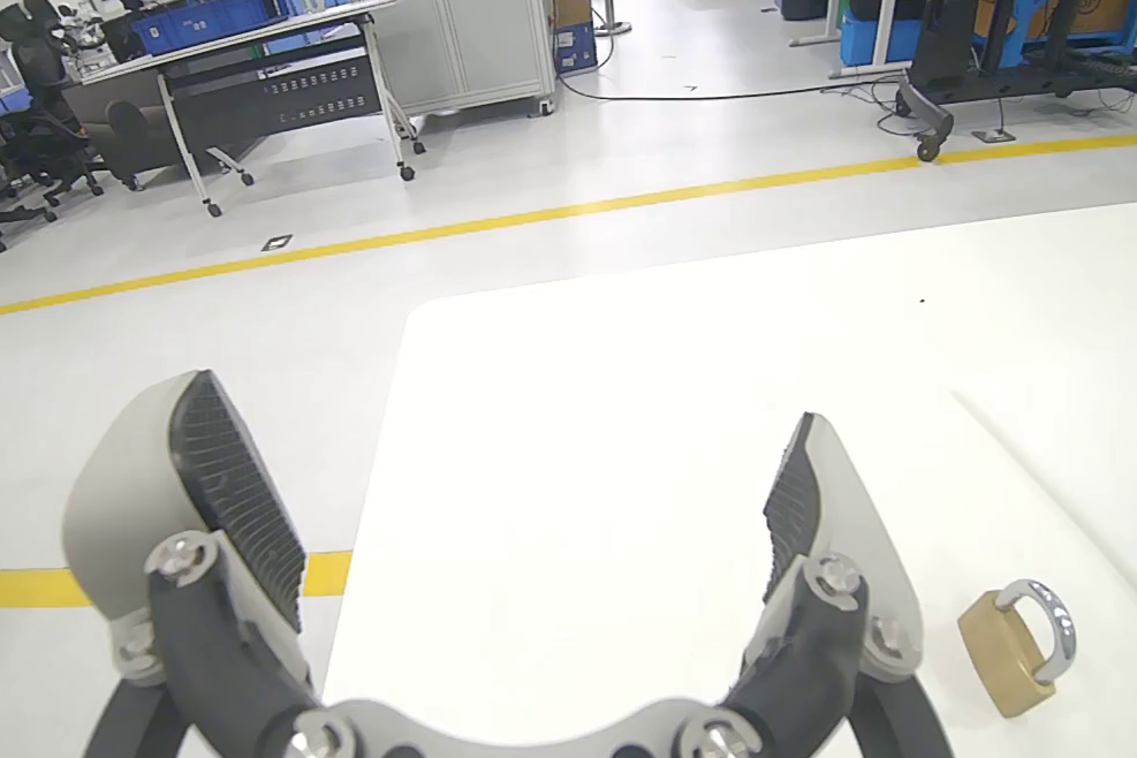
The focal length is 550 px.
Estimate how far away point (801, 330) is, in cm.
40.2
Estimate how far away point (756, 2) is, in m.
4.111
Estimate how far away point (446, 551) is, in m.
0.327
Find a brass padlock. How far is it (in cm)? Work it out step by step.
Pixel: (1012, 669)
Edge pixels: (995, 591), (1051, 694)
Size in the image = sqrt((1051 - 995)^2 + (694 - 591)^2) = 117 px
True size ≈ 4.4 cm
Distance from the camera = focal length * true size / size in the image = 550 * 4.4 / 117 = 20.7 cm
